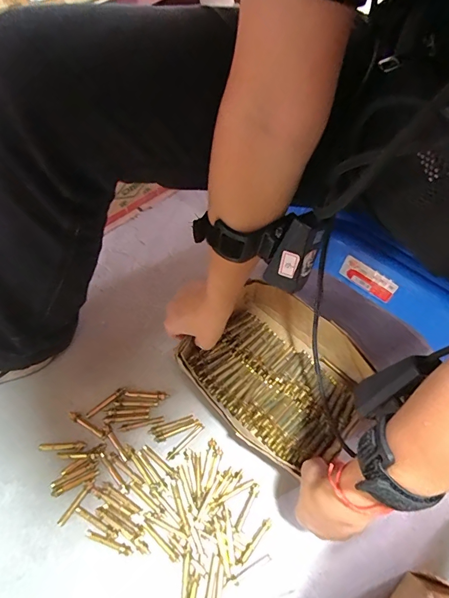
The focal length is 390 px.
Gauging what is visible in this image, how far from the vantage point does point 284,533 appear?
0.444 metres

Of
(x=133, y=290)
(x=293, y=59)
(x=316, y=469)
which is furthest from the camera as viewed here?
(x=133, y=290)

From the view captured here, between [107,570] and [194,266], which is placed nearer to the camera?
[107,570]

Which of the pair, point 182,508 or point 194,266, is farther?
point 194,266

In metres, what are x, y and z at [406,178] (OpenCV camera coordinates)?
(0.124, -0.082, 0.266)

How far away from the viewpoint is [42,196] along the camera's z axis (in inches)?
11.96

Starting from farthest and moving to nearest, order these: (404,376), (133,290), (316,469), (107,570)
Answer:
(133,290) > (107,570) > (316,469) > (404,376)

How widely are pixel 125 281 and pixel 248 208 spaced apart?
1.179 feet

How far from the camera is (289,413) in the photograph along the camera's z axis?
477mm

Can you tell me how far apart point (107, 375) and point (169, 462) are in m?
0.143

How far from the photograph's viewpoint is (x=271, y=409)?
480 mm

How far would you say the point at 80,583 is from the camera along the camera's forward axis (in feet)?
1.398

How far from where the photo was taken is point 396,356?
537mm

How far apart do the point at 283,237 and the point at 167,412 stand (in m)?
0.305

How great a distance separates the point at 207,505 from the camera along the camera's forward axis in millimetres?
449

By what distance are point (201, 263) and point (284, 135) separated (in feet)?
1.202

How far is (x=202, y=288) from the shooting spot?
0.438 m

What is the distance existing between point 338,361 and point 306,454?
0.132 metres

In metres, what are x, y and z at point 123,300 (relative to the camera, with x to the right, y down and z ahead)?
(-0.152, 0.002, 0.588)

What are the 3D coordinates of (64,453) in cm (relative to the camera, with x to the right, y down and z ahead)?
(-19.9, 19.2, 48.5)

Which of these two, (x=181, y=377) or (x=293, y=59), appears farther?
(x=181, y=377)

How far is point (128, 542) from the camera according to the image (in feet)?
1.439

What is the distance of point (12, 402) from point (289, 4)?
1.744 feet
